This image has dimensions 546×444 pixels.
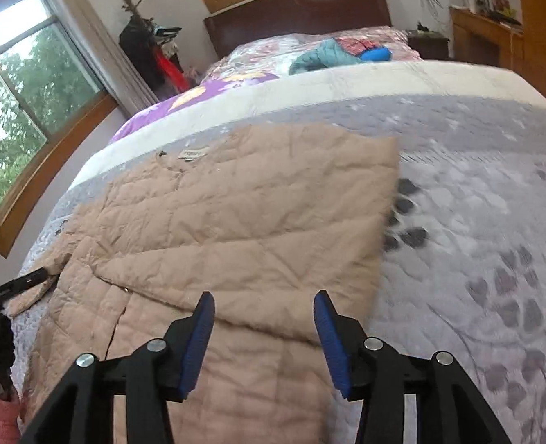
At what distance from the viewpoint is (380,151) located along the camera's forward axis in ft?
0.71

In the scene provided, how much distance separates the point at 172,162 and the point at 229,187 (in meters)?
0.19

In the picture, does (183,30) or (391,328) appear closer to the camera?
(391,328)

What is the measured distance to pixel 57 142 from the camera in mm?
1144

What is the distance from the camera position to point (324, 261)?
183mm

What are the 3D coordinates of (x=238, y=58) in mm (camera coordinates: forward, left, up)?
(1826, 275, 1408)

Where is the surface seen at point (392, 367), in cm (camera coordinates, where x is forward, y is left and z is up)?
(6.2, -3.8, -4.4)

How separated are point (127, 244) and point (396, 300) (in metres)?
0.32

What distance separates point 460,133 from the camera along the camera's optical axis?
244 millimetres

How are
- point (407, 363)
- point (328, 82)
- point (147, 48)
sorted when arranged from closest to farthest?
point (407, 363)
point (328, 82)
point (147, 48)

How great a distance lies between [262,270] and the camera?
7.86 inches

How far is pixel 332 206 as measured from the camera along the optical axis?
204 mm

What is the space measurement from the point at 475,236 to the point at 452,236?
25 millimetres

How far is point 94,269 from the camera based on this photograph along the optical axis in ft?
0.97

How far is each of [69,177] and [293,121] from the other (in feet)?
5.29

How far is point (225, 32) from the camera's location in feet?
6.71

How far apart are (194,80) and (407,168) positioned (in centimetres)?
243.5

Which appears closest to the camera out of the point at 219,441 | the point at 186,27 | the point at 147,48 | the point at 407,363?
the point at 407,363

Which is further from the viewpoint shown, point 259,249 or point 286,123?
point 286,123

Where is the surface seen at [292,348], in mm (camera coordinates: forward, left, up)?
(162, -14, -89)

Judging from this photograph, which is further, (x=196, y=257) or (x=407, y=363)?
(x=196, y=257)

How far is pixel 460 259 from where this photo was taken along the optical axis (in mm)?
165

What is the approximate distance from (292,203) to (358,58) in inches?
47.17
